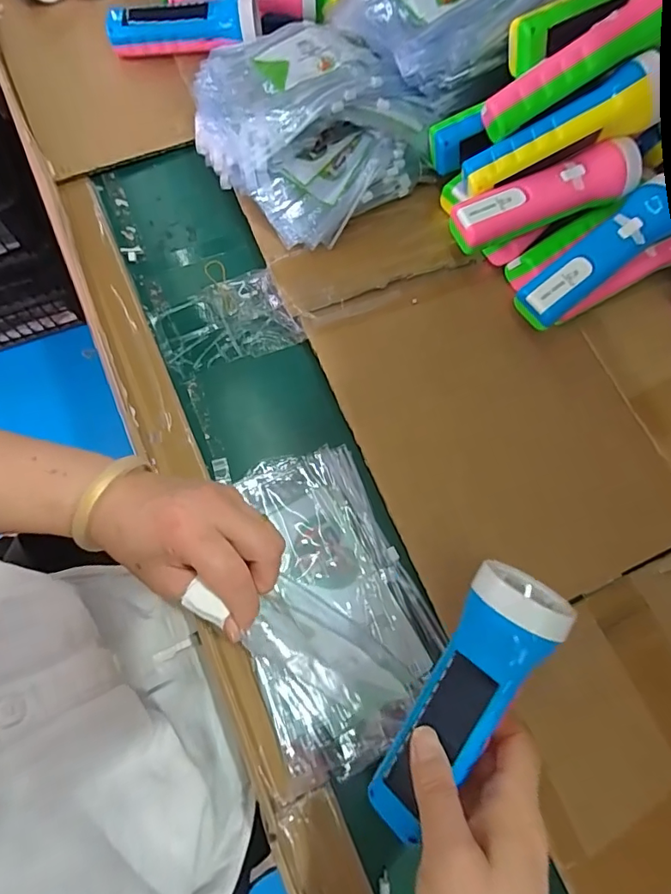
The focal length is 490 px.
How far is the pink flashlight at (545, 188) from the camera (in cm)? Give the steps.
Edges: (454, 227), (641, 157)
True span: about 17.7 cm
Span in the image = sqrt((641 - 454)^2 + (227 - 157)^2) = 200 px
Depth = focal length * true span / span in the image = 490 * 17.7 / 200 = 43.4 cm
